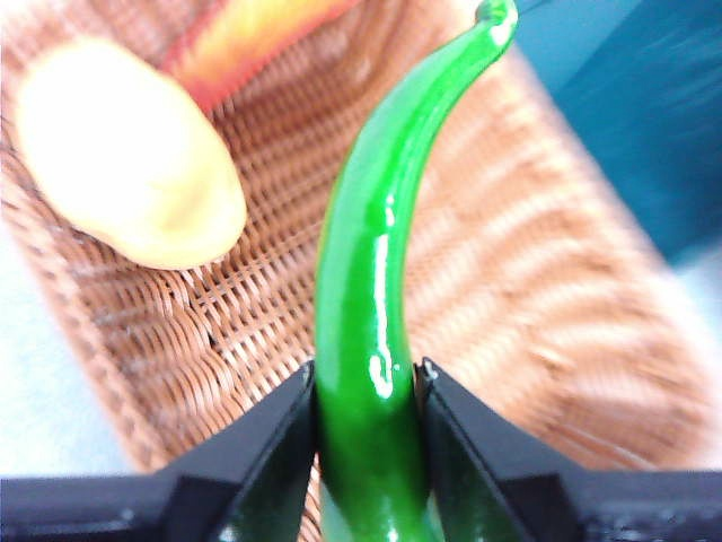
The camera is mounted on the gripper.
Using depth, how far is pixel (353, 149) from the pepper at (377, 304)?
A: 2.5 centimetres
B: 1.7 centimetres
C: 3.5 centimetres
D: 5.1 centimetres
C
I want to know how far the pepper at (377, 304) is from the camera.
A: 16.0 centimetres
B: 9.6 centimetres
C: 5.7 centimetres
B
Checking: how far is pixel (697, 279) from my camera right now?
A: 25.9 centimetres
B: 83.8 centimetres
C: 14.4 centimetres
D: 46.6 centimetres
A
Please tell me whether pixel (149, 116) or pixel (607, 157) is farther from the camera.
A: pixel (149, 116)
B: pixel (607, 157)
B
is pixel (353, 149) behind pixel (308, 514) depth-wise
A: Yes
B: No
A
Checking: how far is pixel (510, 411) from my camera right now?
A: 11.6 centimetres
B: 5.5 centimetres
C: 24.3 centimetres
C
